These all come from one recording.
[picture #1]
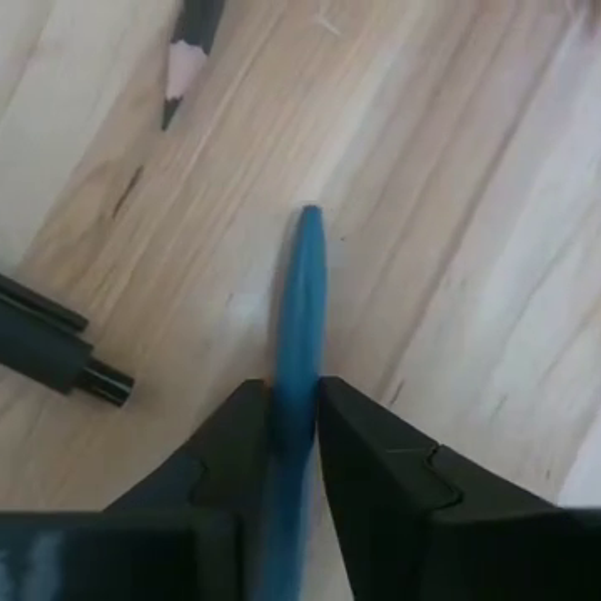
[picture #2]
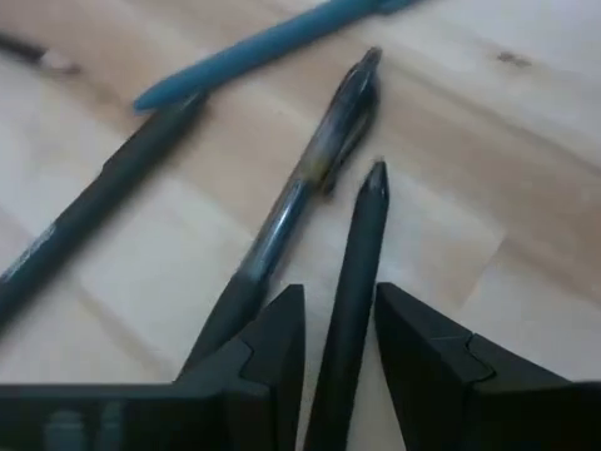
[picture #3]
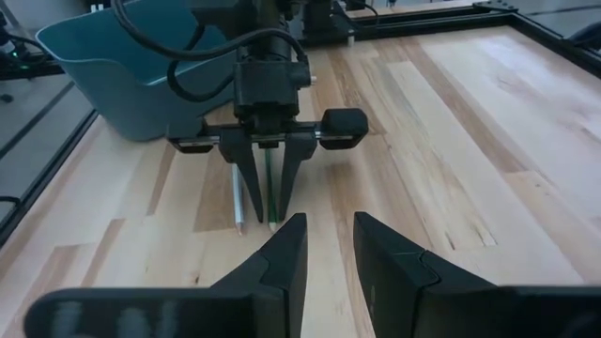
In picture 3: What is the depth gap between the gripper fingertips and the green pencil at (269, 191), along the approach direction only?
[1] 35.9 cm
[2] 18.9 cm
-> 2
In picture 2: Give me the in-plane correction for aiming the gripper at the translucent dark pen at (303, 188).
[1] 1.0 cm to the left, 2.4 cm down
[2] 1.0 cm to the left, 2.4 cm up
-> 2
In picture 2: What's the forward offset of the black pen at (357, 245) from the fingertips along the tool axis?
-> 0.9 cm.
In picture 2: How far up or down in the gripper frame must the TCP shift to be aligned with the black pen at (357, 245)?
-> 1.1 cm up.
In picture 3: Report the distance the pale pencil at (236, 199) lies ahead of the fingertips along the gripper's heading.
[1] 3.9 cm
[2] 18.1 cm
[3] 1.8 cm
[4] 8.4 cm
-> 2
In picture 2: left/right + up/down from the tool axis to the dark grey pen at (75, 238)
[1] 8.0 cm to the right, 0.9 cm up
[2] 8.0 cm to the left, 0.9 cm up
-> 2
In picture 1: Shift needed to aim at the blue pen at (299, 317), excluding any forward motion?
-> 0.1 cm to the right, 1.5 cm up.
